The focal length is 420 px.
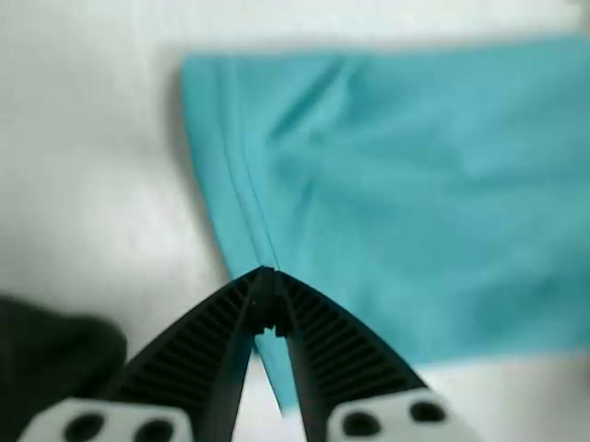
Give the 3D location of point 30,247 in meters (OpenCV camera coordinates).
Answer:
(-0.111, 0.014, 0.185)

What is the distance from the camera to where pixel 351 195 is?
0.661ft

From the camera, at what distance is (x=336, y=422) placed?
7.3 centimetres

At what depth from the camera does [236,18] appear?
0.513 ft

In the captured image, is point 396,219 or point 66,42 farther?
point 396,219

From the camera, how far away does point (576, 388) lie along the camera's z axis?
0.729ft

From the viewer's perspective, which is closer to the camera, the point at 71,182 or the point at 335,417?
the point at 335,417

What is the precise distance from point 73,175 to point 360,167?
0.409ft

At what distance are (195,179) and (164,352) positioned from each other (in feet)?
0.335

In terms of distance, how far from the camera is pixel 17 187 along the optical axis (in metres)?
0.172

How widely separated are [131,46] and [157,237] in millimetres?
83

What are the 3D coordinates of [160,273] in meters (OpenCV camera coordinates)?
(-0.059, 0.028, 0.200)

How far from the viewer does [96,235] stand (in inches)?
7.36

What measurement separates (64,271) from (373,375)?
15.9 cm

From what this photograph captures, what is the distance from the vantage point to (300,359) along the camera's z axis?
0.311 ft

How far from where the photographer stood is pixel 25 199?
0.175m

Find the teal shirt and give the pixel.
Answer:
(415, 184)

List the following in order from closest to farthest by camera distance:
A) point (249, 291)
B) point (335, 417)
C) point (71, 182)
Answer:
point (335, 417) → point (249, 291) → point (71, 182)
